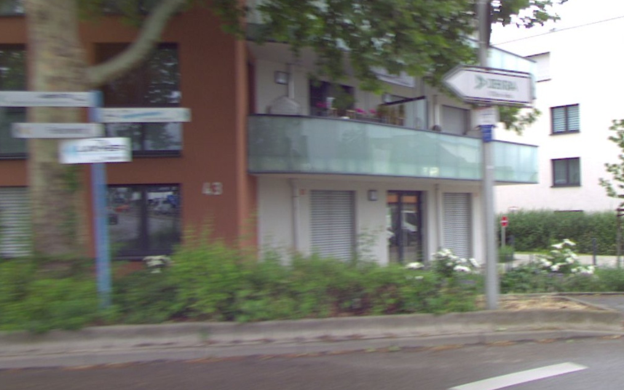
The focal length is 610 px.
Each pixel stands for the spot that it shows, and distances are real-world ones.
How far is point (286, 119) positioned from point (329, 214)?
393 cm

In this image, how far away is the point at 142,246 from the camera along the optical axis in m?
16.0

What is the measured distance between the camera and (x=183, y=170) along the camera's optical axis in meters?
13.1

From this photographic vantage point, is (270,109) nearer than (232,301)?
No

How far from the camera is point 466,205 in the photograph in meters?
21.4

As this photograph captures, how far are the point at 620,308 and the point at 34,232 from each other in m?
7.63

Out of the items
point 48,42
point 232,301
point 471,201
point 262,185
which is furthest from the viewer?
point 471,201

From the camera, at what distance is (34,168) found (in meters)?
7.44

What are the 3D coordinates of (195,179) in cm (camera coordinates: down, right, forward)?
(-29, -241, 1314)

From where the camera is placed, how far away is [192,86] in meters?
13.2

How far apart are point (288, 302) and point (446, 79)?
303 centimetres

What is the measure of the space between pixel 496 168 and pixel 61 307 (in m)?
15.0

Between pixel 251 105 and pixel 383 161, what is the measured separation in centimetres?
351

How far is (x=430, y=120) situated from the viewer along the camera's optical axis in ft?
65.4

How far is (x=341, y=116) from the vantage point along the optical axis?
48.9 ft

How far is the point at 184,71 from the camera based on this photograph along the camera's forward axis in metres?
13.2

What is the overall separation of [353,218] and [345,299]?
994 cm

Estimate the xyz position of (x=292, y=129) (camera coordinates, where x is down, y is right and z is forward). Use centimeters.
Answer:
(-143, -41, 1400)

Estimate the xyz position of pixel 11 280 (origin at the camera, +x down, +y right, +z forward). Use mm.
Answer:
(866, -3144, 6834)

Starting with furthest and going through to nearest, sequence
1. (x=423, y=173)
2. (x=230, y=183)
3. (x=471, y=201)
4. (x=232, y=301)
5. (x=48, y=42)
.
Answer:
1. (x=471, y=201)
2. (x=423, y=173)
3. (x=230, y=183)
4. (x=48, y=42)
5. (x=232, y=301)

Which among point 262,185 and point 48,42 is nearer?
point 48,42

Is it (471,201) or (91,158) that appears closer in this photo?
(91,158)

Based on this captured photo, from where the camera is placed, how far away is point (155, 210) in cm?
1625
